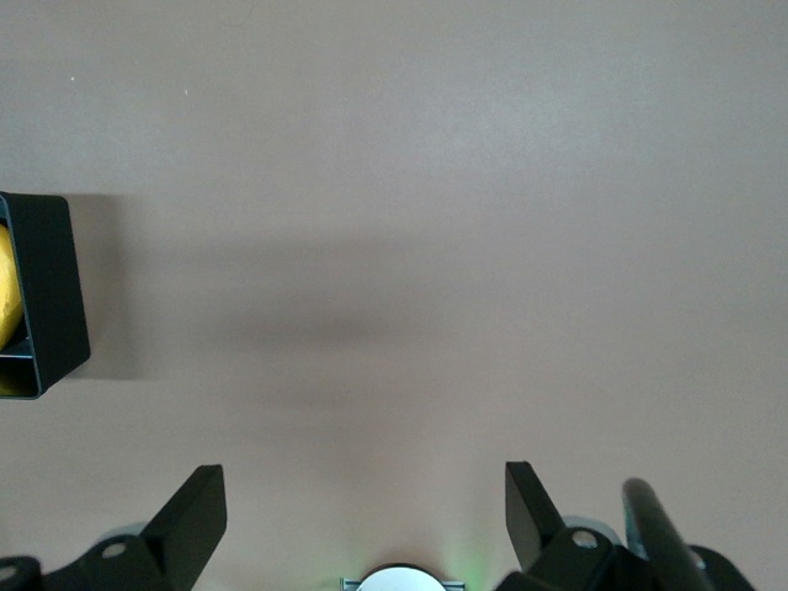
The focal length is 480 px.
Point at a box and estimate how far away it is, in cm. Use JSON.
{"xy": [49, 297], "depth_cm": 55.9}
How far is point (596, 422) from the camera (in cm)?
63.2
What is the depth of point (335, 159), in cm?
56.8
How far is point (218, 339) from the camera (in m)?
0.635
